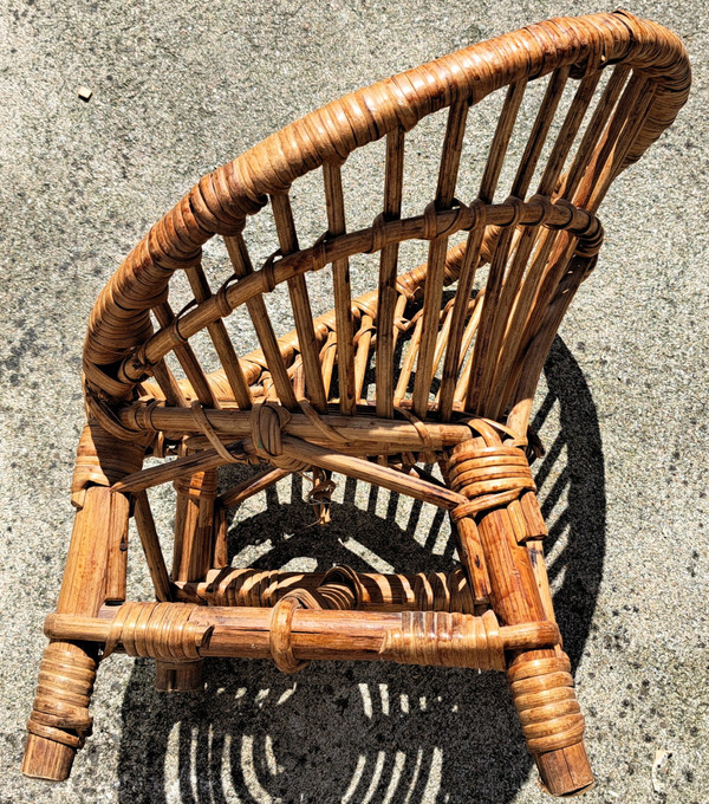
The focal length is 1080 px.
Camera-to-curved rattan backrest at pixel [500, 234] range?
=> 378 mm or so.
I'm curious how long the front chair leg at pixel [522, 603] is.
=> Around 134 mm long.
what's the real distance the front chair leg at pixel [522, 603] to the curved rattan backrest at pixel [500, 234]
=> I'd say 130 mm.
